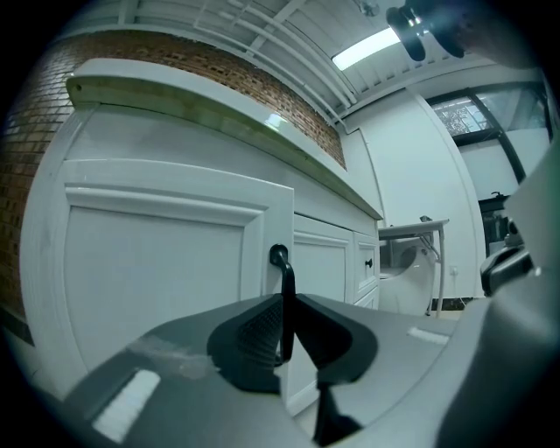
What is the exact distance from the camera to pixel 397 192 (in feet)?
3.77

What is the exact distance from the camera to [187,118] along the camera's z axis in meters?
0.11

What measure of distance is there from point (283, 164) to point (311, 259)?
0.545 feet

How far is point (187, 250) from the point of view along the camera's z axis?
0.12 metres

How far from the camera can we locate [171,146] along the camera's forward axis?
10.4 centimetres

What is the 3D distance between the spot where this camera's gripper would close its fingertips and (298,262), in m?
0.10

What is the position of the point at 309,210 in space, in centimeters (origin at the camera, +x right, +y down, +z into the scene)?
(4.8, -2.7, 23.1)

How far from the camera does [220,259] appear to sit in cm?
12.8

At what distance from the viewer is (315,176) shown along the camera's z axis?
25.1 cm

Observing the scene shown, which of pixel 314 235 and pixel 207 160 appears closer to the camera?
pixel 207 160

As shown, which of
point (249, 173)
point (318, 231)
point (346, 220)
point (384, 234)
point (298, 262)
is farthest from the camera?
point (384, 234)

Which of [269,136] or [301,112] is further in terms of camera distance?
[301,112]

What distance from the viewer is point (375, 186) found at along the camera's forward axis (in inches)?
52.79

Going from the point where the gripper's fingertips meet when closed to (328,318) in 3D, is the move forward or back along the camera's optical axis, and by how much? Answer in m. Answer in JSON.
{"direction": "back", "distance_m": 0.048}

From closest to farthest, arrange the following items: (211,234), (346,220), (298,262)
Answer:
(211,234) → (298,262) → (346,220)

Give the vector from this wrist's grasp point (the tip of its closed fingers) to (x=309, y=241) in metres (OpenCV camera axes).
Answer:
(0.038, -0.026, 0.111)

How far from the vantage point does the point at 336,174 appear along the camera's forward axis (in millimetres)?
263

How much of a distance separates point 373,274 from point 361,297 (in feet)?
0.50

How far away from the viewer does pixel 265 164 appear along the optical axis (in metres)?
0.18

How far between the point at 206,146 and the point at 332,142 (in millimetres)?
1926

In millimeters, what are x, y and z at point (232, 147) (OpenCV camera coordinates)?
(-64, -100, 149)

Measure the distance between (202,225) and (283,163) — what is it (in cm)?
15.1

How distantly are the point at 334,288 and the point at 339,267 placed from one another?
0.05 m

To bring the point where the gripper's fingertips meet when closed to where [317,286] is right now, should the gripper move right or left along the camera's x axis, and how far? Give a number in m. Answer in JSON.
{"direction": "right", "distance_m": 0.057}

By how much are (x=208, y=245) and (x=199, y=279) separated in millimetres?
37

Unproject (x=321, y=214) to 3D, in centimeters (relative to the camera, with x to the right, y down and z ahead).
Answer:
(7.8, -2.2, 25.4)

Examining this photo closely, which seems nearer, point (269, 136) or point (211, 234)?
point (211, 234)
